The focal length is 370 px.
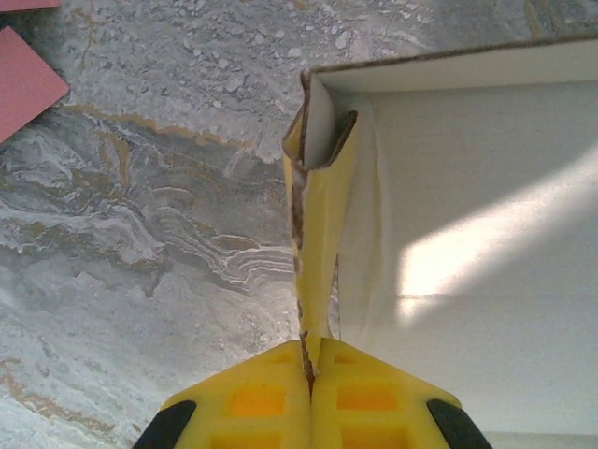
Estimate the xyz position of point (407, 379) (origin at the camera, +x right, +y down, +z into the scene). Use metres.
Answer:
(0.020, 0.029, 0.069)

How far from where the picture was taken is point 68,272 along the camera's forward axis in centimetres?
14.6

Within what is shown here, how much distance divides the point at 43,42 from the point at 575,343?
0.710 feet

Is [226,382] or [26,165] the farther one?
[26,165]

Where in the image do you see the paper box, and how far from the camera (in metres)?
[467,281], 0.125 metres

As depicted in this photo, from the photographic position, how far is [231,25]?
0.121 metres

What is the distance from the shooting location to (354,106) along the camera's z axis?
11.5 cm

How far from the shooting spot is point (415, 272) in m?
0.126

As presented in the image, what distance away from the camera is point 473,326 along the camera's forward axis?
12.9 cm

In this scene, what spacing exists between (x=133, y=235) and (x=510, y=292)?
0.138m

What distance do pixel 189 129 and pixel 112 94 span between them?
3.1cm

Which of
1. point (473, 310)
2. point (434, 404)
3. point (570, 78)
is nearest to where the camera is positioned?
point (434, 404)

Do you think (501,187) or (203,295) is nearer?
(501,187)

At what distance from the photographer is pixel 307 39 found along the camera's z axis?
4.69 inches

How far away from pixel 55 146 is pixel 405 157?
127 mm

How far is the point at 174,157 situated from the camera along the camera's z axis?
0.432 feet

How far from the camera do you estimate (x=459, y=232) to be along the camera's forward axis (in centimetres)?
12.1

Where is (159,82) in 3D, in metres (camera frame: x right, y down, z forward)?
(-0.050, -0.050, 0.127)
